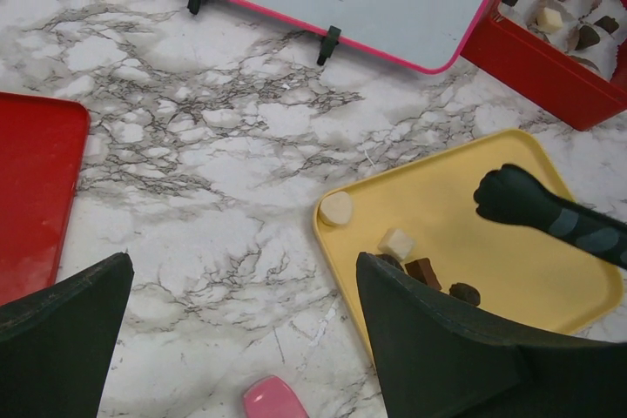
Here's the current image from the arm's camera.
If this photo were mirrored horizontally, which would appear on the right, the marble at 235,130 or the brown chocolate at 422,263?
The marble
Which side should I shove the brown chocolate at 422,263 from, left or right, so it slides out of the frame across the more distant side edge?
Right
